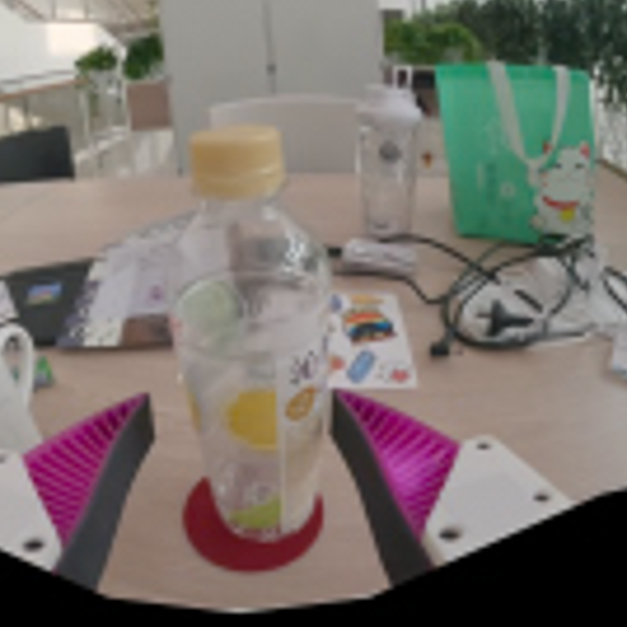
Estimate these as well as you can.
Input: How far is the spot at pixel (386, 231) located from the spot at pixel (208, 535)? Measure in inches. Number only.
Output: 17.3
Input: How far is the spot at pixel (278, 226) located from the spot at pixel (156, 194)? Measure in inches. Number only.
Output: 29.1
Input: How far is the spot at pixel (474, 114) located from the spot at pixel (521, 44)? Measure in inches. Number only.
Output: 154.5
Input: Which has more distance from the camera: the spot at pixel (474, 114) or the spot at pixel (156, 194)?
Output: spot at pixel (156, 194)
